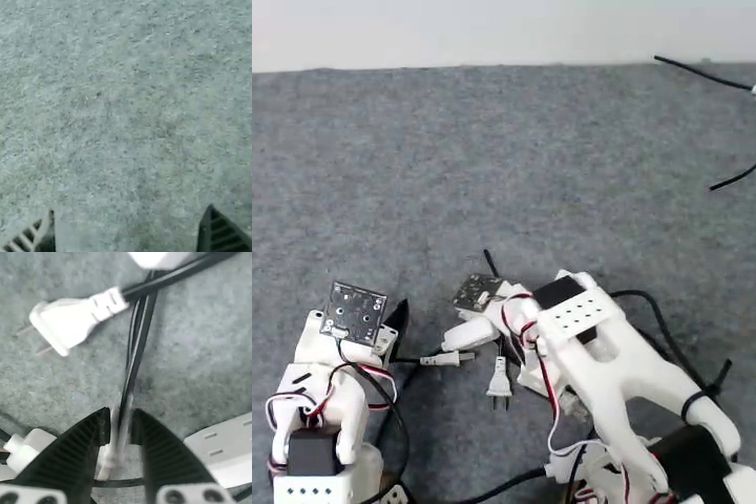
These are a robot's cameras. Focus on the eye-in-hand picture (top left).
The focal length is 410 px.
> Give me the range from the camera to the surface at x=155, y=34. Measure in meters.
0.249 meters
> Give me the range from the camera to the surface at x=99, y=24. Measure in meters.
0.263 meters
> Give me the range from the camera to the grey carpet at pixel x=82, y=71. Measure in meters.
0.244 meters
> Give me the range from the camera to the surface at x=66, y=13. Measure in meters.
0.274 meters
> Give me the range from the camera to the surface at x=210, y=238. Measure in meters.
0.116 meters
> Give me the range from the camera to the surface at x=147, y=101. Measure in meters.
0.223 meters
